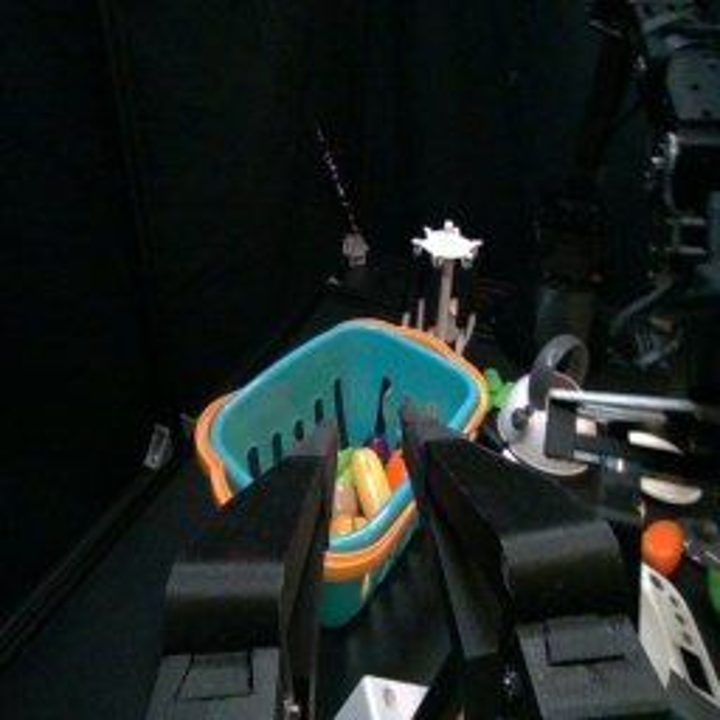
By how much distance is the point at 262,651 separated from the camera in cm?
6.9

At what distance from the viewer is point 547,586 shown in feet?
0.233

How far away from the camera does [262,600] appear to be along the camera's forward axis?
0.227 ft

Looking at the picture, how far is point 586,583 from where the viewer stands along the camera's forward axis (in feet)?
0.234

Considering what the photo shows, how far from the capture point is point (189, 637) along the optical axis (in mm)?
69
